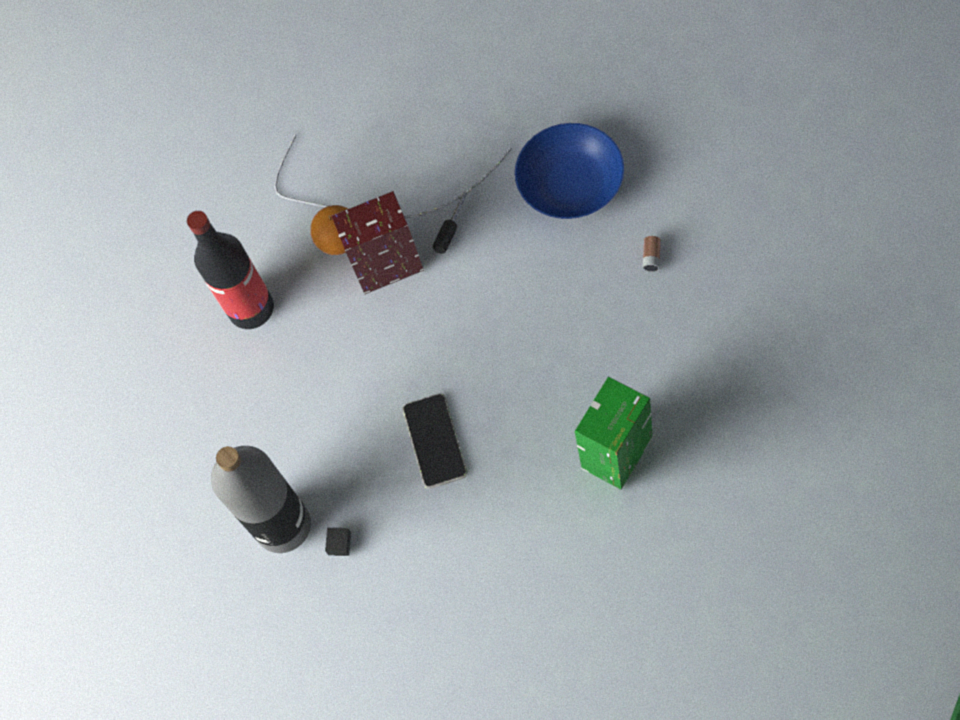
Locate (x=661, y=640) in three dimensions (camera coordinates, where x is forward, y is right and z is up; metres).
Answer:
(2.230, 0.256, -0.396)

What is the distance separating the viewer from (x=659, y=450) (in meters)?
2.338

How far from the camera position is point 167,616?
2332 mm

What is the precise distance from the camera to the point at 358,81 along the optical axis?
8.701ft

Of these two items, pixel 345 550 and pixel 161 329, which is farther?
pixel 161 329

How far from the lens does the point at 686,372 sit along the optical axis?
238.1 centimetres

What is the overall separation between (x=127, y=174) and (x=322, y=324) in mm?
450

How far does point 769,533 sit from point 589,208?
1.928ft

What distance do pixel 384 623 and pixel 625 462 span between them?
420mm

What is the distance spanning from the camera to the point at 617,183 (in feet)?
8.137

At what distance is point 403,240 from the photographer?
94.15 inches

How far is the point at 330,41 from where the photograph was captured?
2690mm

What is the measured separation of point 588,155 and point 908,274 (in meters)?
0.534

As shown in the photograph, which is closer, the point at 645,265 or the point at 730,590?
the point at 730,590

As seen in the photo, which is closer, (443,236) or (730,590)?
(730,590)

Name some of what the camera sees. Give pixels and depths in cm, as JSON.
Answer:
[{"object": "bowl", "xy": [569, 170], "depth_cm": 253.3}]

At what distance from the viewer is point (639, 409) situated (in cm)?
219.2

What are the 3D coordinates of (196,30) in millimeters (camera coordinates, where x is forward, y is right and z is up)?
(2732, -490, 570)
